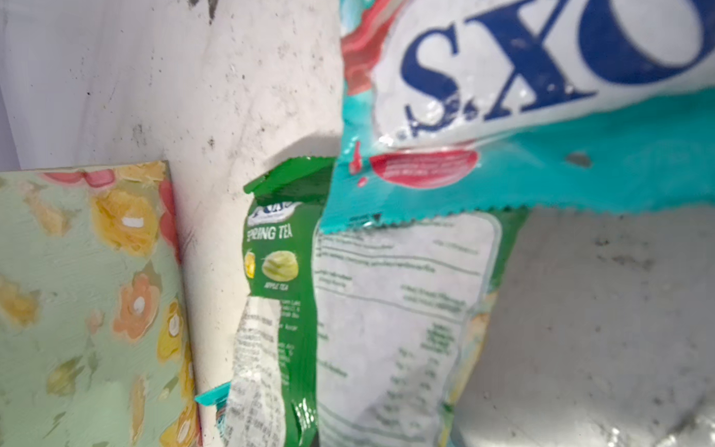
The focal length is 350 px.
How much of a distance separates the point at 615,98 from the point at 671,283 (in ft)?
0.195

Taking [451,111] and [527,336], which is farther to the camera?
[527,336]

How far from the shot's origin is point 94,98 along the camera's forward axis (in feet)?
1.031

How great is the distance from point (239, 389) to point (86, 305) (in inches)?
4.16

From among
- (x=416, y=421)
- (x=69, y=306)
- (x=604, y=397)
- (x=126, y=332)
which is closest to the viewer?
(x=416, y=421)

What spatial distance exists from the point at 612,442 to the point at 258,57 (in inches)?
7.83

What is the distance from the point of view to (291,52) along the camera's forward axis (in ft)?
0.523

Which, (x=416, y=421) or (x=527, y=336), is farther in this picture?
(x=527, y=336)

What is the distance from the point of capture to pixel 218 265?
0.726 ft

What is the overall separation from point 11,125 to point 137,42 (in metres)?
0.450

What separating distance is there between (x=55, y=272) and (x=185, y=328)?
0.309 feet

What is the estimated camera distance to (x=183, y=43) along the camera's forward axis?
0.700ft

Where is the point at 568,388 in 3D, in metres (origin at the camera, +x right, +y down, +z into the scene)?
(0.066, 0.048, 0.102)

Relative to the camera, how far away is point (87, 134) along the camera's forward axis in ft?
1.111

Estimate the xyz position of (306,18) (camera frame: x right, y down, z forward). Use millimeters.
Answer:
(-21, -80, 152)

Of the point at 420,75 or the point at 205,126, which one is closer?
the point at 420,75

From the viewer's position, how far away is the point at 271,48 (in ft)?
0.547

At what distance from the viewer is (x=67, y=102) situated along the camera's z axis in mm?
360

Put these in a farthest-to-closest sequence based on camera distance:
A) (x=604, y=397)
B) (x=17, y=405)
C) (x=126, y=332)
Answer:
(x=126, y=332)
(x=17, y=405)
(x=604, y=397)

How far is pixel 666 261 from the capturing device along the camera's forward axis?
85 millimetres

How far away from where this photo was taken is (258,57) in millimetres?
173

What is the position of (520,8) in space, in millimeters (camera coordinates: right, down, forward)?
(27, -33, 58)
